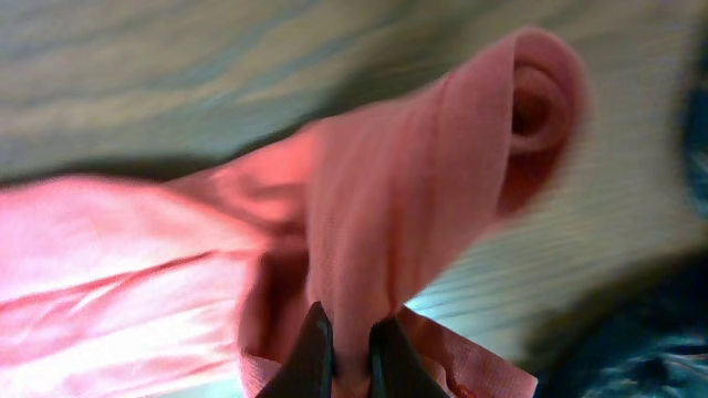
Depth to the spot at pixel (53, 237), please. Report lengths in mm.
Answer:
200
How far back from the lens is the spot at pixel (312, 29)? Report lengths in mm.
Answer:
180
From the camera, how far is the spot at pixel (677, 100)? Report lengths in mm.
Answer:
177
What's the range from the camera to the spot at pixel (447, 35)? Report lengths in mm.
Answer:
177
